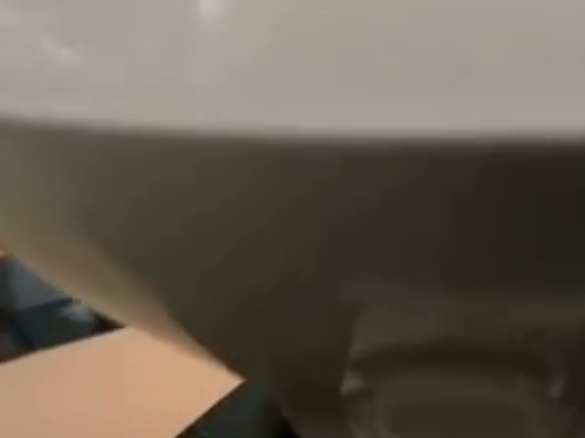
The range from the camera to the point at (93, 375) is 43 in.
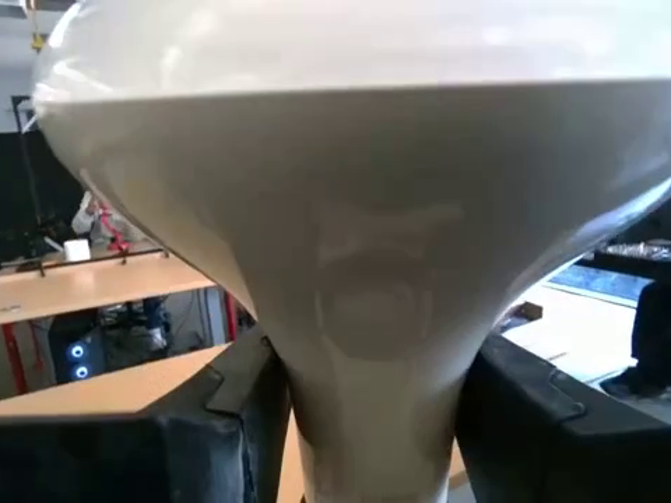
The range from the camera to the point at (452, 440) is 3 in.
